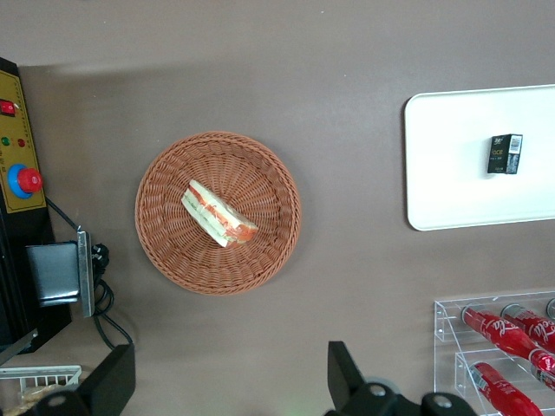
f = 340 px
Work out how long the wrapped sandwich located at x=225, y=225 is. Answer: approximately 5.5 inches
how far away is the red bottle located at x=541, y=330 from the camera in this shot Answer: approximately 23.2 inches
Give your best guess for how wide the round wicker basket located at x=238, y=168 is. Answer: approximately 11.4 inches
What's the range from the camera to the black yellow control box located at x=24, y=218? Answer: approximately 21.6 inches
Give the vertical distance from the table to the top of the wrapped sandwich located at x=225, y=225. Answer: approximately 3.7 inches
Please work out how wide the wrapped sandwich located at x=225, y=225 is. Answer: approximately 2.3 inches
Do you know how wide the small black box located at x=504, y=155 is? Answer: approximately 2.0 inches
